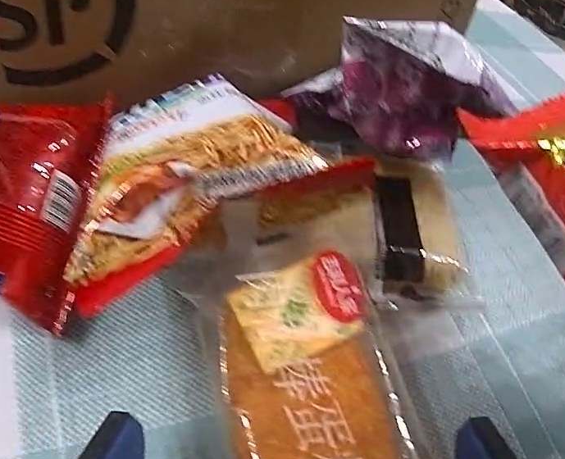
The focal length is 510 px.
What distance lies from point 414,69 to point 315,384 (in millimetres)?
126

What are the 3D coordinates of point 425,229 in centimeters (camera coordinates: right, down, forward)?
(5.9, -0.1, 20.4)

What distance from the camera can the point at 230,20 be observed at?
213 mm

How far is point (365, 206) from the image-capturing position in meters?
0.21

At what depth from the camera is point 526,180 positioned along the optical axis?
0.418 ft

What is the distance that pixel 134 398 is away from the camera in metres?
0.18

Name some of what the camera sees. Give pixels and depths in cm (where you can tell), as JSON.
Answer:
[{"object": "purple packet", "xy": [395, 93], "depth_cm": 19.7}, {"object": "clear-wrapped egg cake", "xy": [321, 453]}, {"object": "red chip bag", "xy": [2, 199], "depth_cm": 16.5}, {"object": "noodle snack packet", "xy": [182, 166], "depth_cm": 15.7}]

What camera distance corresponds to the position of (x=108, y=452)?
9.1 cm

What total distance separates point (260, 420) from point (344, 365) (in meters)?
0.03

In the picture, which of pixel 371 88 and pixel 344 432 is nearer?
pixel 344 432

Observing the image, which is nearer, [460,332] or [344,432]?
[344,432]

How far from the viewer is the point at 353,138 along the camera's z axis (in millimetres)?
245

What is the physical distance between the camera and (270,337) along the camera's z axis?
6.16 inches

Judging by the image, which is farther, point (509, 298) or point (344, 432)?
point (509, 298)

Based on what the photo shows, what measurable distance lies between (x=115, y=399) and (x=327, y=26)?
188 mm

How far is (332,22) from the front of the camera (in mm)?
226

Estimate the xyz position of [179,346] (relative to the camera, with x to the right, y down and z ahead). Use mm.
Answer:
(-42, 46, 196)

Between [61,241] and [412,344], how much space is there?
14.9 centimetres
